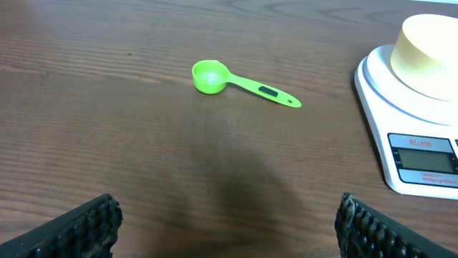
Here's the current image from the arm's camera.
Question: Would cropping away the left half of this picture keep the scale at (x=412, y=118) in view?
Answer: yes

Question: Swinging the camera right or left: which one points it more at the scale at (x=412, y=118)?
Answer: right

